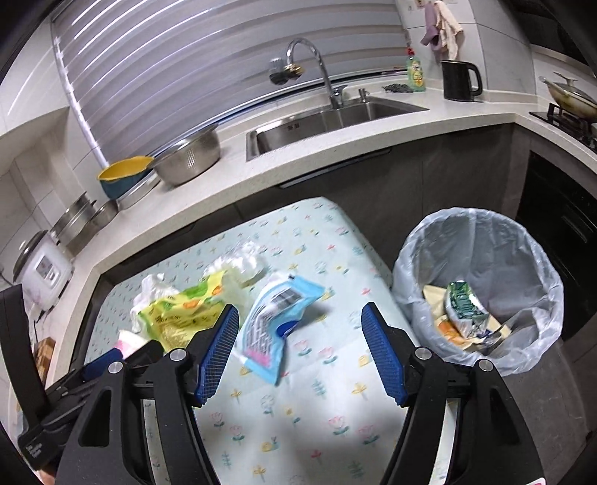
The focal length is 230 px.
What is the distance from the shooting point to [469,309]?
324 millimetres

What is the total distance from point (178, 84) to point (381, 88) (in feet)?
3.084

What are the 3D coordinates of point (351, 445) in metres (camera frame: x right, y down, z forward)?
(0.048, 0.179, 0.153)

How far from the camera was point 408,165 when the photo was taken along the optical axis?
21.47 inches

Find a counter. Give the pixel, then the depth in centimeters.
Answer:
[209, 201], 48.8 centimeters

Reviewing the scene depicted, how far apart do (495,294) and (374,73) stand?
1.112m

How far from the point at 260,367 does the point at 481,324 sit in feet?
1.141

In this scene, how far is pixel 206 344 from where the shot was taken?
3.32 inches

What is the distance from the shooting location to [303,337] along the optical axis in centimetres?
25.6

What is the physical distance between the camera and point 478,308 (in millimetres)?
322

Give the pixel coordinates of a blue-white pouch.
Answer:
(277, 321)

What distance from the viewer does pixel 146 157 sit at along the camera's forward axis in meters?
0.838

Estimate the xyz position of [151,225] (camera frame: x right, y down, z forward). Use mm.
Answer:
(-377, -64, 499)

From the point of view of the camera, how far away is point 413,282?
0.252 m

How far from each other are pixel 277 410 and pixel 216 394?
83 millimetres

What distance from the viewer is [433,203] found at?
65.0 cm

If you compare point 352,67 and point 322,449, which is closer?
point 322,449

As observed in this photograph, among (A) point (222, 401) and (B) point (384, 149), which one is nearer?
(A) point (222, 401)

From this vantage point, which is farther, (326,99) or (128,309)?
(326,99)

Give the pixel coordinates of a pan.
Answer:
[570, 101]

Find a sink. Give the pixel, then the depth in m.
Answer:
(328,122), 0.865 m

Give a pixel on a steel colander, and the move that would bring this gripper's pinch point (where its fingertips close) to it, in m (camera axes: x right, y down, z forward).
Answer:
(190,156), offset (-0.321, -0.315, 0.457)

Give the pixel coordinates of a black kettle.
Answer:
(458, 79)
